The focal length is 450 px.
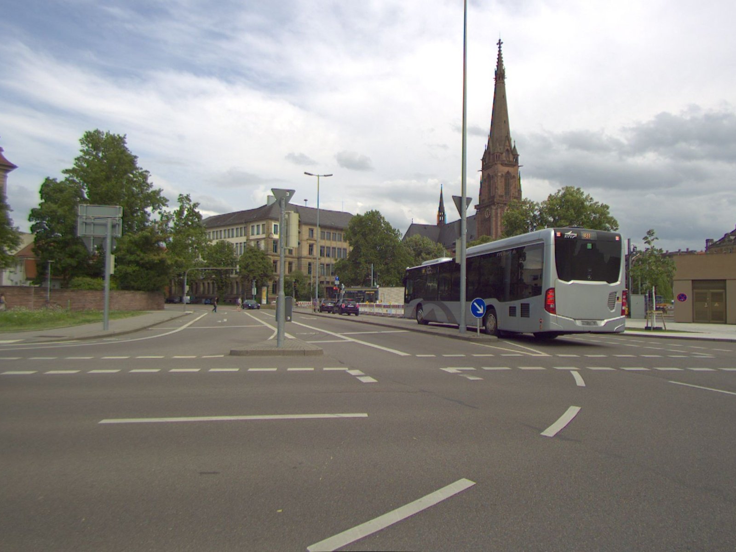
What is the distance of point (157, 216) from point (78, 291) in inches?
714

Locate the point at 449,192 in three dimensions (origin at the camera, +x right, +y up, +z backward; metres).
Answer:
(2.82, 2.76, -15.65)

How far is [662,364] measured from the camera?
29.7 ft

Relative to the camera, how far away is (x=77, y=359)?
8.56m

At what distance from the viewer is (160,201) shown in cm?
6291

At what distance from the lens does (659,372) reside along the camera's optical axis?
26.1 ft

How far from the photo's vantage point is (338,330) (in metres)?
16.5

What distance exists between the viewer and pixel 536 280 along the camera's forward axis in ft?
40.7

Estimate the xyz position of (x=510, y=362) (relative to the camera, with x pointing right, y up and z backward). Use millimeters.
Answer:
(2780, -1617, -8814)

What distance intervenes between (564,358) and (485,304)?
6.43 meters

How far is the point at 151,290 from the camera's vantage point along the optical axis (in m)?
57.7

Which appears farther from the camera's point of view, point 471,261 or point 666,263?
point 666,263

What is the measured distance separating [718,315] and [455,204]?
2528 cm

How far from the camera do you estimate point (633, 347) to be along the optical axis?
11797mm

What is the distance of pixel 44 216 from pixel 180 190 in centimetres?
2346

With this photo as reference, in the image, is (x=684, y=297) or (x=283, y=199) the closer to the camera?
(x=283, y=199)

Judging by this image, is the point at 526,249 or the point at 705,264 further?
the point at 705,264

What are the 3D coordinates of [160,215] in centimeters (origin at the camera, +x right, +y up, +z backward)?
(-2768, 775, -6042)

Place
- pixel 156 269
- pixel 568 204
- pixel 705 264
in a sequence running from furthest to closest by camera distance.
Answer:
1. pixel 568 204
2. pixel 156 269
3. pixel 705 264

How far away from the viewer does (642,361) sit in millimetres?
9520

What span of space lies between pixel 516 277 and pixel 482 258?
2.99 metres

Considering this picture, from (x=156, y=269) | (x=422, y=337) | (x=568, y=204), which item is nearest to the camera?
(x=422, y=337)

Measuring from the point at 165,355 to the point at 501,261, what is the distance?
11549 millimetres
